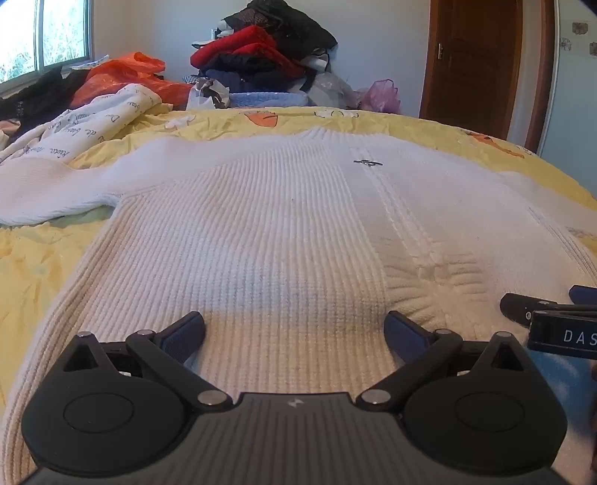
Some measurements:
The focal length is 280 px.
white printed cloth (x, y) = (86, 127)
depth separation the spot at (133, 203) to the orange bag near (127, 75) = 42.2 cm
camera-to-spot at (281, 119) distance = 48.0 cm
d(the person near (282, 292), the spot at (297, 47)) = No person in this image
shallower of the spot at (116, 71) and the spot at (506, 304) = The spot at (506, 304)
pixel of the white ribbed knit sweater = (261, 231)
